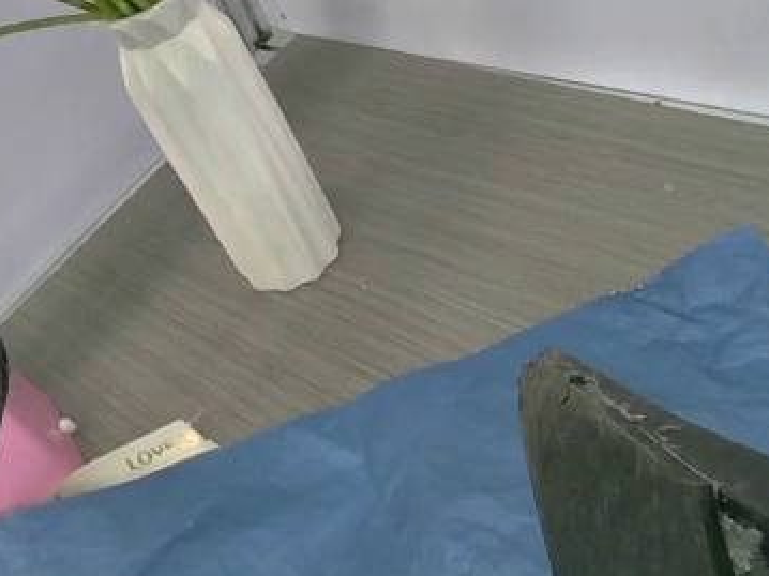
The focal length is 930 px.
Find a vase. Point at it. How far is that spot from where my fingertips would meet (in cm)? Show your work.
Where the fingertips would meet: pixel (256, 365), depth ≈ 14.9 cm
Vase: pixel (198, 86), depth ≈ 55.8 cm
Ahead = object depth − fingertip depth = 55.8 − 14.9 = 40.9 cm
Right of the fingertips ≈ -4.3 cm
Down from the fingertips ≈ -12.1 cm
Straight-line distance = √(ahead² + right² + down²) = √(40.9² + (-4.3)² + (-12.1)²) = 42.9 cm
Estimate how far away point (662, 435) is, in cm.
10.3
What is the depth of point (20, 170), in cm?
85.4
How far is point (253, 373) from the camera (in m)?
0.638
